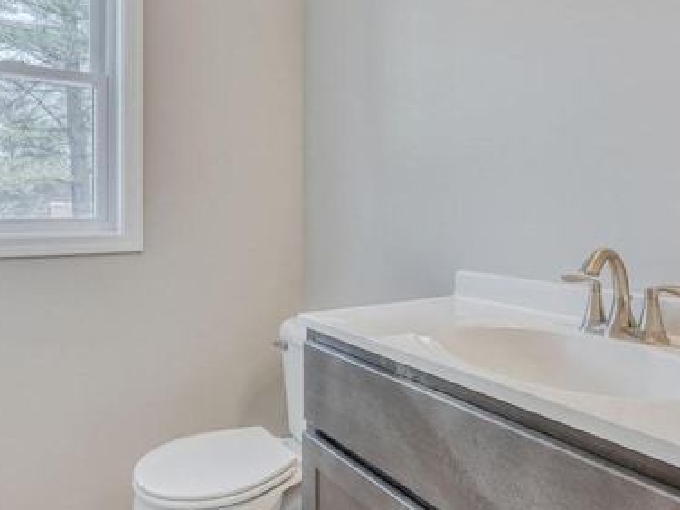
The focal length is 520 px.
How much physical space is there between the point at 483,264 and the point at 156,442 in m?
1.31

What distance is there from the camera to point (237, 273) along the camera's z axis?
78.7 inches

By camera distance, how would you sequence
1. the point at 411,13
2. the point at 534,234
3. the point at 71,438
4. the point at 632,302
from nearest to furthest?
the point at 632,302 → the point at 534,234 → the point at 411,13 → the point at 71,438

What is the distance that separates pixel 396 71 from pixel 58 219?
1.21 meters

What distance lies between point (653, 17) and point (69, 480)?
2057 mm

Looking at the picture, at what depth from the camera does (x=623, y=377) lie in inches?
36.6

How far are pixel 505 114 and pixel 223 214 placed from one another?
1.11 m

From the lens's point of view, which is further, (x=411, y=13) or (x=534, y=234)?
(x=411, y=13)

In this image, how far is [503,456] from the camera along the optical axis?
71 cm

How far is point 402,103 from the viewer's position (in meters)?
1.54

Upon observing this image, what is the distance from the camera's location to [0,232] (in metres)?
1.61

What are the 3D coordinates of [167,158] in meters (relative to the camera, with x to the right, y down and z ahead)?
(-0.61, -0.35, 1.81)

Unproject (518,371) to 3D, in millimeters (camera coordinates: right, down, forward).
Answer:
(351, 225, 1043)

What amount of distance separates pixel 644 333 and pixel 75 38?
1856 mm

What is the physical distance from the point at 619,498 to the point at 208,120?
1.69 meters

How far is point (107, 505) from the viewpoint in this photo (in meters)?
1.84

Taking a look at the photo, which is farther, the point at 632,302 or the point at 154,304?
the point at 154,304

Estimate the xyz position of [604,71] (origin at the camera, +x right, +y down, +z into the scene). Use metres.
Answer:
(0.55, -0.38, 1.04)

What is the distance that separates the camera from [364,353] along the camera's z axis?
98cm

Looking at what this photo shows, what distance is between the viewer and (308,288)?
210cm

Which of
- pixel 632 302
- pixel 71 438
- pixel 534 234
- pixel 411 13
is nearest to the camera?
pixel 632 302

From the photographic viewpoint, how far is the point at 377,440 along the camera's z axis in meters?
0.94
